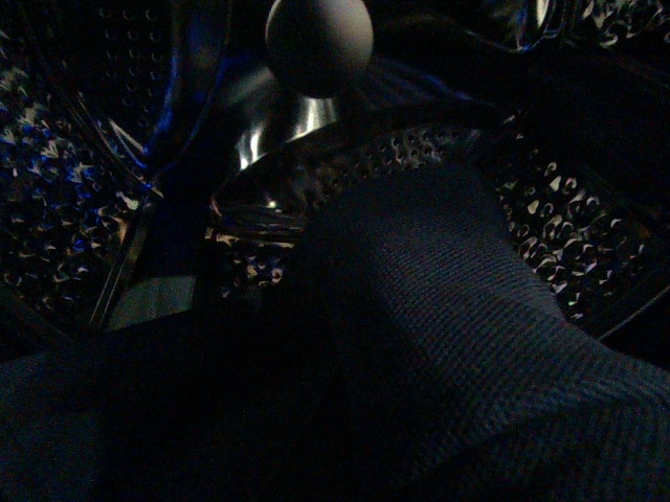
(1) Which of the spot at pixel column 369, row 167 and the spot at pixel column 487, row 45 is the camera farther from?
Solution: The spot at pixel column 369, row 167.
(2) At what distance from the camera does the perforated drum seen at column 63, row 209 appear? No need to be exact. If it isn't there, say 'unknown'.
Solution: ~34 cm.
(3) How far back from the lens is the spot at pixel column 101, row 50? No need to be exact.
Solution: ~38 cm.
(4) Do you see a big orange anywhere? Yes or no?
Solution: No.
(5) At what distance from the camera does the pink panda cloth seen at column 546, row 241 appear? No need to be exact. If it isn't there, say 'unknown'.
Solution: unknown
